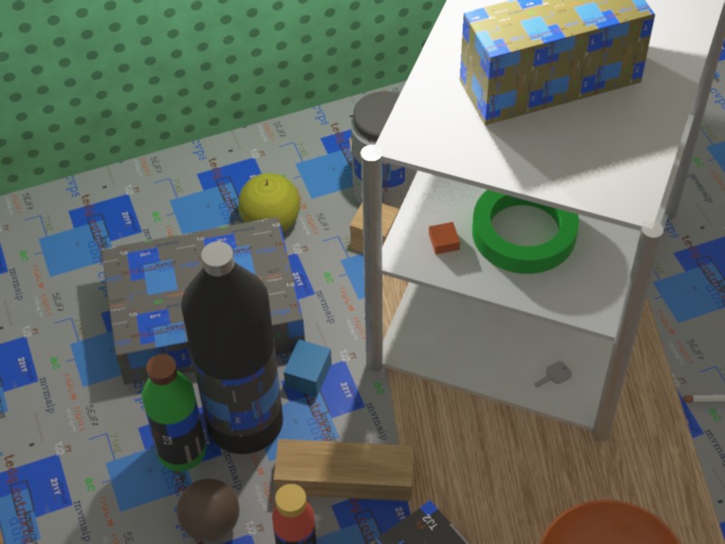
- the bottle at x=173, y=415_width (meters): 0.05
- approx. length of the block at x=345, y=469 (meters): 0.15
- d(the bottle at x=173, y=415, the box at x=550, y=53) (meters): 0.54
- the block at x=345, y=469_width (meters): 0.06
- the box at x=550, y=53 distance to camera (meters): 1.25
- depth at the bottle at x=173, y=415 (meters): 1.40
